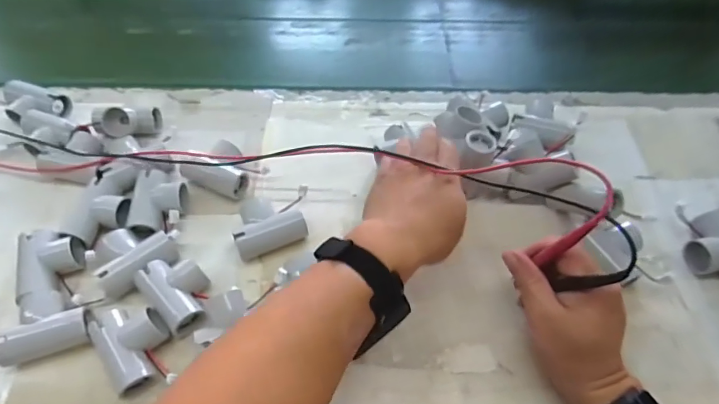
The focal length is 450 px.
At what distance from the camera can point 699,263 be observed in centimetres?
44.9

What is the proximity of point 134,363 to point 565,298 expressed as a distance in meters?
0.37

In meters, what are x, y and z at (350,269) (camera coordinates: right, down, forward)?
(-0.006, 0.049, 0.324)

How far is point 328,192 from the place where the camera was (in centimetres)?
53.3

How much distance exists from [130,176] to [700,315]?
61.1 cm

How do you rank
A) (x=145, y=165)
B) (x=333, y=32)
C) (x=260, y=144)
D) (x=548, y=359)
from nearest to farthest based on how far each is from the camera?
(x=548, y=359) < (x=145, y=165) < (x=260, y=144) < (x=333, y=32)

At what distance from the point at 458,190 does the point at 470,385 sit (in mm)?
177

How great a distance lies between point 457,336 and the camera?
42.9 centimetres

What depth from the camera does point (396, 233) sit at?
354 millimetres

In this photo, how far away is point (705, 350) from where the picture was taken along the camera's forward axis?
15.94 inches

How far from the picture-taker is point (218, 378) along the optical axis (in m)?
0.25

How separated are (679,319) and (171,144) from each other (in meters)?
0.58

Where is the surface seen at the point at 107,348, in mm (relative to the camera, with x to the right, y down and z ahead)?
(-222, 129, 394)

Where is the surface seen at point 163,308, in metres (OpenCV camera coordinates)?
(-0.184, 0.100, 0.419)

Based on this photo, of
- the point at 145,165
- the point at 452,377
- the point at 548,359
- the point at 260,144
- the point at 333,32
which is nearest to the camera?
the point at 548,359

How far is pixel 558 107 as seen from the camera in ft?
2.02

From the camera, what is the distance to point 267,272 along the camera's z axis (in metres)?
0.47

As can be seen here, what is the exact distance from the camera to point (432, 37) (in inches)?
27.95

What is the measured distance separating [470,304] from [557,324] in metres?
0.10

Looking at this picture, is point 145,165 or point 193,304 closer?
point 193,304

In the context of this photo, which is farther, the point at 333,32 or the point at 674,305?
the point at 333,32

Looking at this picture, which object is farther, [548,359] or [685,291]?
[685,291]

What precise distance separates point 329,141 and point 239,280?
216mm
